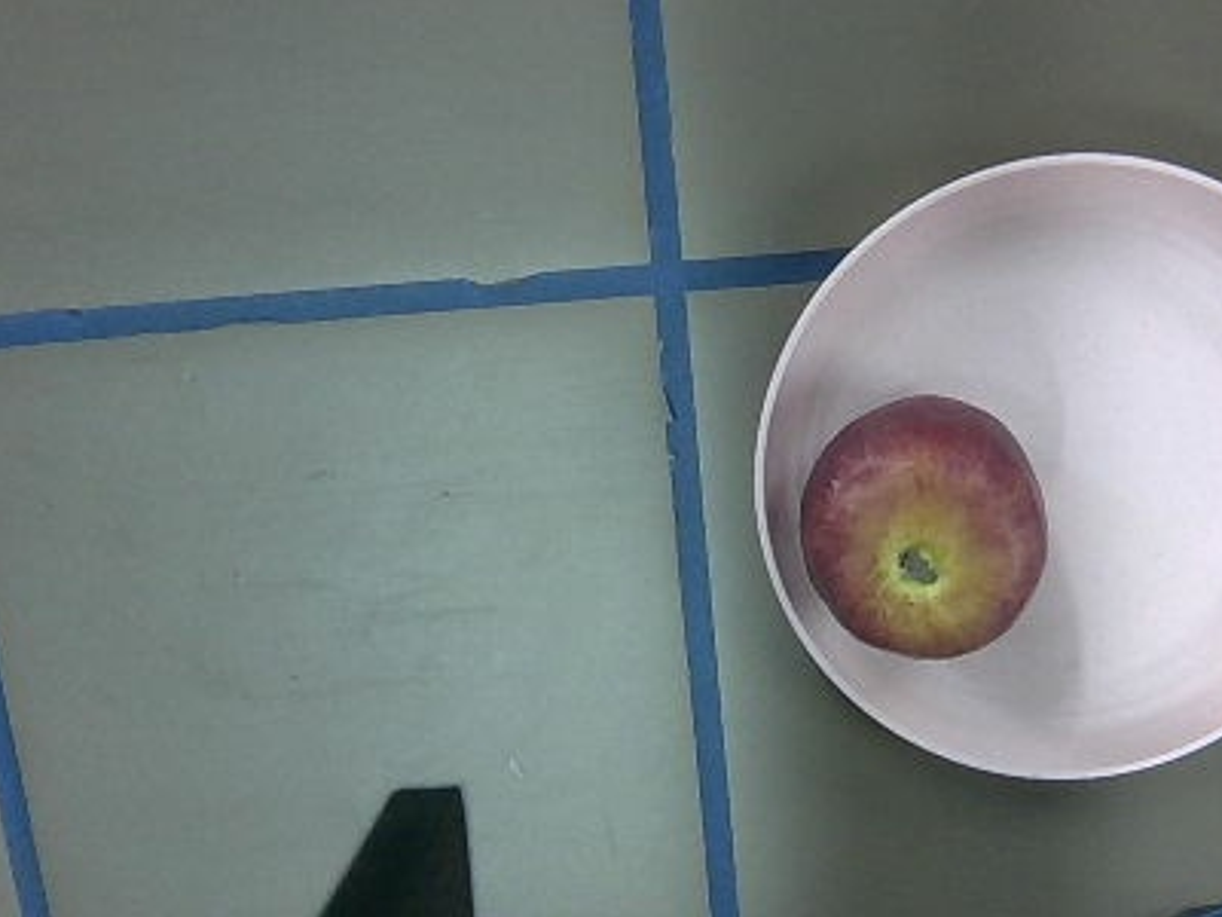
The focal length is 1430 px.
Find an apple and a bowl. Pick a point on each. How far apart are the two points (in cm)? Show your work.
Apple: at (921, 496), depth ≈ 39.3 cm
Bowl: at (1177, 359), depth ≈ 45.7 cm
Difference across the image ≈ 9.8 cm
Depth difference = 45.7 - 39.3 = 6.4 cm
Straight-line distance = √(difference across the image² + depth difference²) = √(9.8² + 6.4²) = 11.7 cm
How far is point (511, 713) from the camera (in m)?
0.483
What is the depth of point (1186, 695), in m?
0.470
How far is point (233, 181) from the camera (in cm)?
44.3
